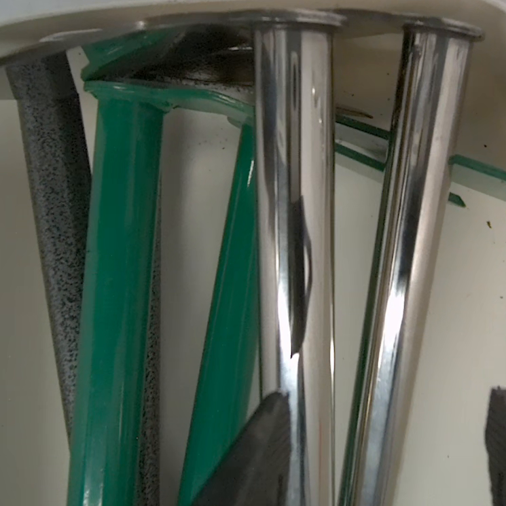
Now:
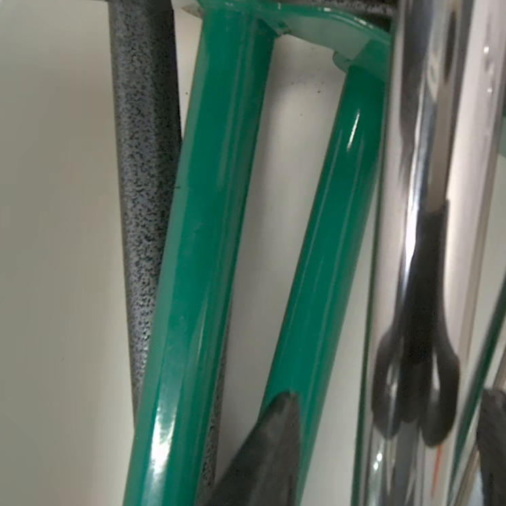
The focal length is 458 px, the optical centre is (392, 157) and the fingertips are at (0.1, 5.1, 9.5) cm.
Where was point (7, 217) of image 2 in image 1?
out of view
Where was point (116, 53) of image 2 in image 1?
[27, 142]
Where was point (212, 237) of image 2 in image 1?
[121, 288]
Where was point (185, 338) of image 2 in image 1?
[106, 379]
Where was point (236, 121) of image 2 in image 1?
[136, 187]
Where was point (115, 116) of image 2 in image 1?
[31, 196]
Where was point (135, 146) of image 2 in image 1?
[51, 220]
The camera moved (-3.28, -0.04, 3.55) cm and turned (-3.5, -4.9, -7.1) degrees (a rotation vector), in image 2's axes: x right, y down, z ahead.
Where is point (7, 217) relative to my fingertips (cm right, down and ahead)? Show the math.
In image 1: out of view, so can't triangulate
Depth by eye ≈ 16.3 cm
Right of the camera = (x − centre x) × depth / focal length = (7 − 392) × 16.3 / 458 = -13.7 cm
Down from the camera = (y − centre y) × depth / focal length = (217 − 157) × 16.3 / 458 = 2.1 cm
Offset = (right, down, depth) − fingertips = (-13.7, 2.1, 16.3) − (0.1, 5.1, 9.5) = (-13.8, -3.0, 6.8) cm
If I closed now, would that point be between the fingertips? no
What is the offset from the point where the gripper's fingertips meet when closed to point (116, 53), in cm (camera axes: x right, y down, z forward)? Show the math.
In image 1: (27, 142)
Lens distortion: small
Corrected for the turn = (27, 142) rotated by (3.5, 4.9, 7.1) degrees = (91, 75)
Shift in x = 91 − 116 = -25 px
Pixels from centre = 91 − 392 = -301 px
Depth = (focal length × move right − pixels from centre × move ahead) / shift = (458 × (-3.28) − (-301) × 3.55) / (-25) = (-1502.24 − (-1068.55)) / (-25) = -433.69 / (-25) = 17.3 cm
Right of the camera ≈ -10.5 cm
Down from the camera ≈ -3.6 cm
Offset = (right, down, depth) − fingertips = (-10.5, -3.6, 17.3) − (0.1, 5.1, 9.5) = (-10.6, -8.7, 7.8) cm
If I closed now, would that point be between the fingertips? no
